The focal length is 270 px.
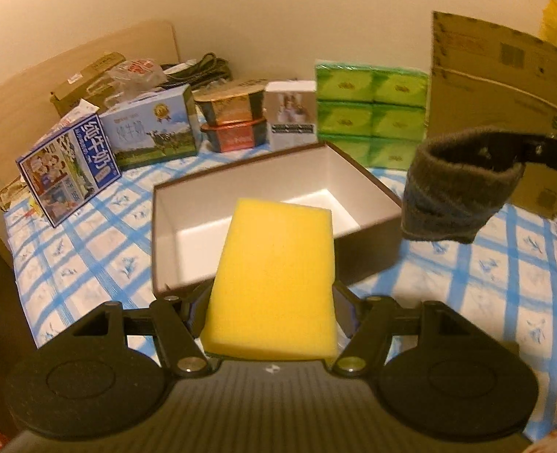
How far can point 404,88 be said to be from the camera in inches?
19.99

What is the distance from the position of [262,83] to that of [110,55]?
2.746 feet

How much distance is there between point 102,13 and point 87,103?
2.918 feet

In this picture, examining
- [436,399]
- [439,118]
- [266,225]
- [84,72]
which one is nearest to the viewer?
[436,399]

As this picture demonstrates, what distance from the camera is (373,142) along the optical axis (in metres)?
0.606

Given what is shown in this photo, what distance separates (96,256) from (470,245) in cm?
75.2

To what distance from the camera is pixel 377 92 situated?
1.746ft

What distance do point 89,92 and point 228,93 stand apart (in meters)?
0.803

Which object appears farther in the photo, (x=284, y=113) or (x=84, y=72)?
(x=84, y=72)

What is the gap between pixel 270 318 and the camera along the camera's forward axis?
12.9 centimetres

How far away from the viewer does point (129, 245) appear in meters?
0.506

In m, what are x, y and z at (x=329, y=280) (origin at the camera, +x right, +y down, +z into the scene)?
(0.028, 0.030, 0.146)

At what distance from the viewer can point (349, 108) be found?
572mm

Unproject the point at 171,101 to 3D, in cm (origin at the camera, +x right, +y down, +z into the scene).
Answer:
(-29.8, -34.7, 66.6)

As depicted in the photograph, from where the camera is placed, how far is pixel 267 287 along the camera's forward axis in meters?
0.141

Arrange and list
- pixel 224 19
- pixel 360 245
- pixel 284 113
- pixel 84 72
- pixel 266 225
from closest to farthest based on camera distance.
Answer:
pixel 266 225, pixel 360 245, pixel 284 113, pixel 84 72, pixel 224 19

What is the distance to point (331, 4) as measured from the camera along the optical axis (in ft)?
2.835

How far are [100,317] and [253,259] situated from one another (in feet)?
0.297

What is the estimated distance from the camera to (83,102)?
72.9cm

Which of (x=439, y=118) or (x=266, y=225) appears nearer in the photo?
(x=266, y=225)

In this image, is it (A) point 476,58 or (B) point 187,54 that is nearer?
(A) point 476,58

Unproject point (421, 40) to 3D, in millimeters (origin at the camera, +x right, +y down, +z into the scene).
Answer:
(564, -720, 774)

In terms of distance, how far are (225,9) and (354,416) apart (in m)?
1.645
